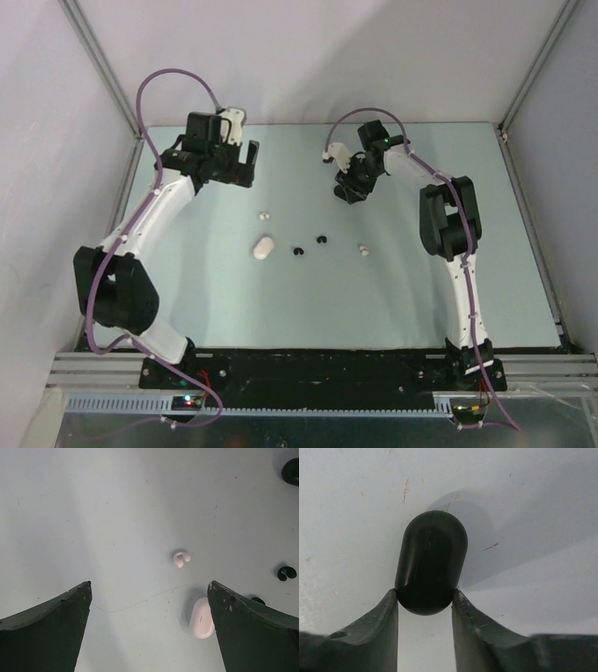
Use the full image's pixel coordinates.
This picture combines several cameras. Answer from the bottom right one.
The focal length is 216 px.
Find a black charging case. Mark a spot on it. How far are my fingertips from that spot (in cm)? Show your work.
Where the fingertips would meet: at (426, 594), depth: about 14.9 cm
Black charging case: at (431, 568), depth: about 12.6 cm
Forward = object depth - fingertip depth = 12.6 - 14.9 = -2.3 cm
Right of the fingertips: about 0.3 cm
Down from the fingertips: about -1.7 cm
Distance = sqrt(forward^2 + right^2 + down^2) = sqrt((-2.3)^2 + 0.3^2 + (-1.7)^2) = 2.9 cm
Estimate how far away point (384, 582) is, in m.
0.16
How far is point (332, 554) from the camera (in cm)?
14.9
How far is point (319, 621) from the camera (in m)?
0.17
